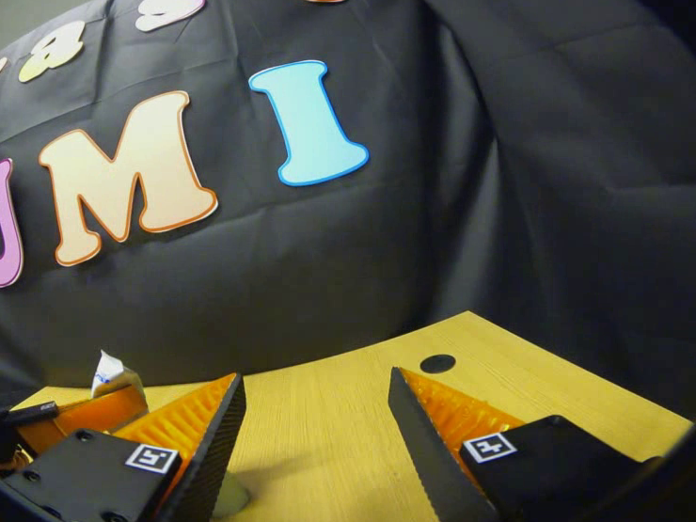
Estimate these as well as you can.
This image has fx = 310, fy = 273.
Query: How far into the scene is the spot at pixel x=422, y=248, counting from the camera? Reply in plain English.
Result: From where the picture was taken, the spot at pixel x=422, y=248 is about 56.0 centimeters away.
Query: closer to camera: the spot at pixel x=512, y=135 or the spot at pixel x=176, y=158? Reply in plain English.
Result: In this photo, of the spot at pixel x=512, y=135 and the spot at pixel x=176, y=158, the one closer to the camera is the spot at pixel x=176, y=158.
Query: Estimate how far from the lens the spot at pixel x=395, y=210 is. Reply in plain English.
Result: Judging by eye, the spot at pixel x=395, y=210 is 53.6 centimeters from the camera.
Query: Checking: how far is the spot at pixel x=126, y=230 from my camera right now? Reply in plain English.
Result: From the lens, the spot at pixel x=126, y=230 is about 43.7 centimeters away.
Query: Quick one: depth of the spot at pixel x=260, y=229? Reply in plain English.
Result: The camera sees the spot at pixel x=260, y=229 at a depth of 49.2 centimeters.
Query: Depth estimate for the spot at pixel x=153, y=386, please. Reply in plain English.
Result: The picture puts the spot at pixel x=153, y=386 at a depth of 47.9 centimeters.
